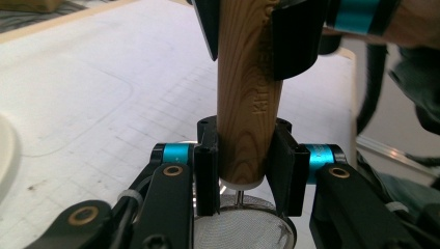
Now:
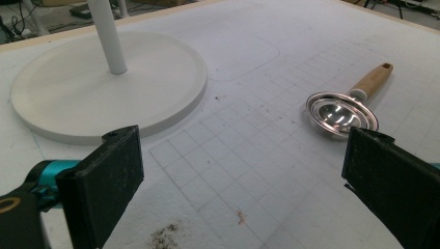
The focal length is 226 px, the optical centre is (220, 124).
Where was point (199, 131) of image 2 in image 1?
out of view
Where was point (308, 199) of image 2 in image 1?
out of view
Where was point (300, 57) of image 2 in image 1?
[156, 92]
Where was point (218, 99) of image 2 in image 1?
[33, 189]
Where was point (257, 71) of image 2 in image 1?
[100, 125]
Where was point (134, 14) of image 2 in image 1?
out of view
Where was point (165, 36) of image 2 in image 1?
out of view
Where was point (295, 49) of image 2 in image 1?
[152, 81]
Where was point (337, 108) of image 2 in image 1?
hidden
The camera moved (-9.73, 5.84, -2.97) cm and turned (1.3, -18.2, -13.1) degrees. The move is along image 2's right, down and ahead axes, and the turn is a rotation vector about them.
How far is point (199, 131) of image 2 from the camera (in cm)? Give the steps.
Same point in image 1: out of view, so can't triangulate
Depth by eye ~ 22.1 cm
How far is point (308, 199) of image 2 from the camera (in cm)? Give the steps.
Same point in image 1: out of view, so can't triangulate
Depth by eye ~ 17.9 cm
